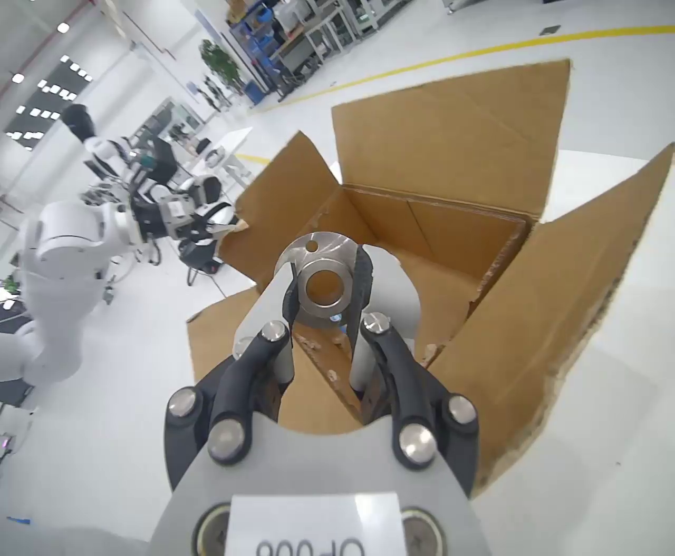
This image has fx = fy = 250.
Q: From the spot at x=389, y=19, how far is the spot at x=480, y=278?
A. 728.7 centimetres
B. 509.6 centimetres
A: B
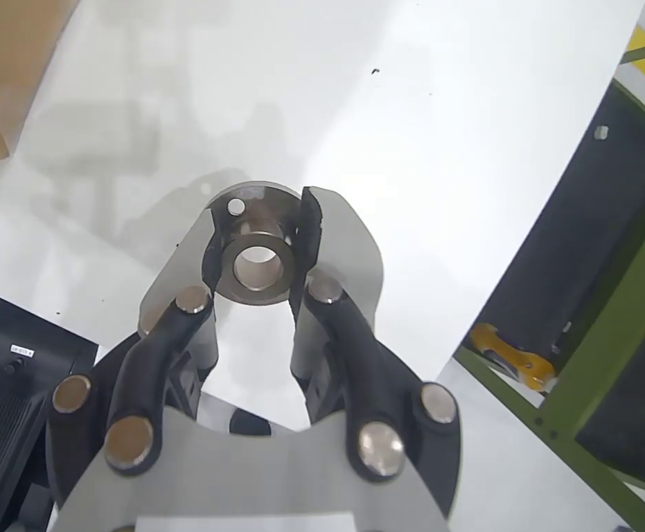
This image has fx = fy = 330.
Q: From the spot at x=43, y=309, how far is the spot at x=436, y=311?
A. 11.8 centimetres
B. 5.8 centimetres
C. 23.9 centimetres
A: C
